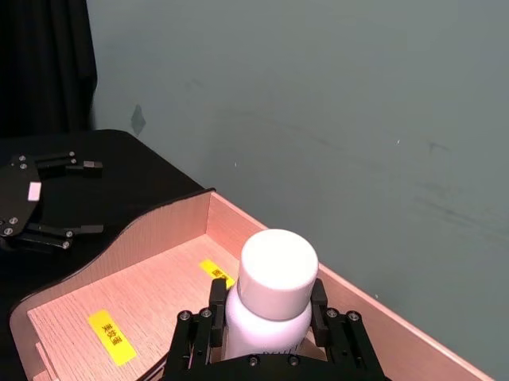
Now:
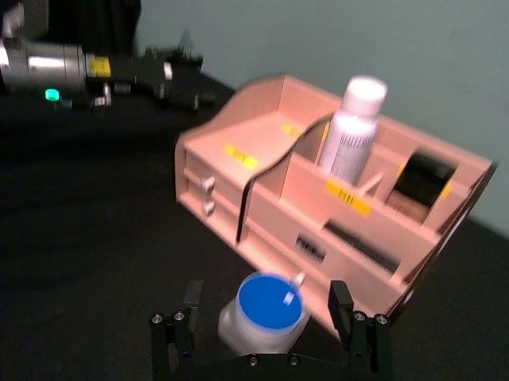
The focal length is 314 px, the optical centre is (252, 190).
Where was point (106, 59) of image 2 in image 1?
out of view
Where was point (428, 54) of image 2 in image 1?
[403, 162]
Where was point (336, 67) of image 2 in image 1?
[293, 164]
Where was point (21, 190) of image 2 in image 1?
out of view
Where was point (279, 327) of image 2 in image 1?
out of view
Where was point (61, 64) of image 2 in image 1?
out of view
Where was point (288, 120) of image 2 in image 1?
[216, 248]
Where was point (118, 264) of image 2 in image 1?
out of view
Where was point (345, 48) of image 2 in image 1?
[303, 143]
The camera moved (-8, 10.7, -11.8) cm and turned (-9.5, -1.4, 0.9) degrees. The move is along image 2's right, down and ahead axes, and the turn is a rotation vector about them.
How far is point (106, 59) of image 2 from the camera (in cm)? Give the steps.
In image 1: out of view, so can't triangulate
Estimated depth: about 36.5 cm
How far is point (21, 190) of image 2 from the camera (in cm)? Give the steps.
In image 1: out of view, so can't triangulate
Estimated depth: about 38.2 cm
